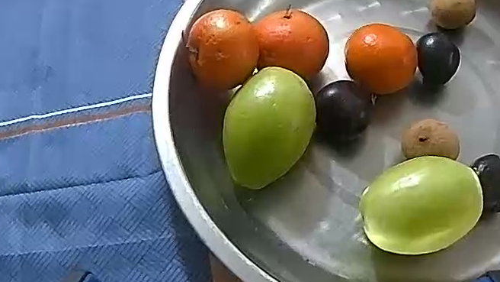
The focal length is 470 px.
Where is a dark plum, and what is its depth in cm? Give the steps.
Position in the image: (344, 104)
Edge pixels: (343, 81), (345, 141)
Apparent span = √((345 − 343)² + (141 − 81)²) = 60 px
True span ≈ 2.8 cm
Distance = focal length × true span / apparent span = 470 × 2.8 / 60 = 21.9 cm
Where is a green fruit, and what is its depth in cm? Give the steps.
Position in the image: (271, 114)
Edge pixels: (229, 168), (306, 84)
Apparent span = √((306 − 229)² + (168 − 84)²) = 114 px
True span ≈ 5.0 cm
Distance = focal length × true span / apparent span = 470 × 5.0 / 114 = 20.6 cm
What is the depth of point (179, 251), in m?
0.20
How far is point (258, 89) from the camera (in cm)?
20.0
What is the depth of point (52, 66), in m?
0.25
